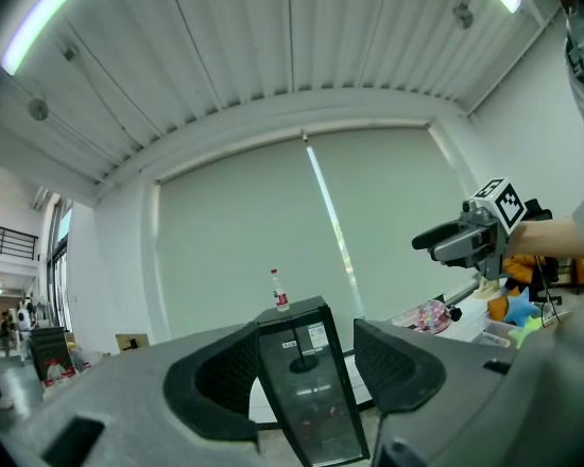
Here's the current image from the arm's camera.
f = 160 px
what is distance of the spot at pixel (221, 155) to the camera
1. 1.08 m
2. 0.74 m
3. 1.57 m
3.
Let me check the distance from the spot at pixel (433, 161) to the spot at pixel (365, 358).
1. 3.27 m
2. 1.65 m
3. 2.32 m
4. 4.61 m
3.
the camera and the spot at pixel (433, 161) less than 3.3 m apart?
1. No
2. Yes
2.
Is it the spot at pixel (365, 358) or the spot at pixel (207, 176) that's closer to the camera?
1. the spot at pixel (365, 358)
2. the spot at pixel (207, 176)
1.
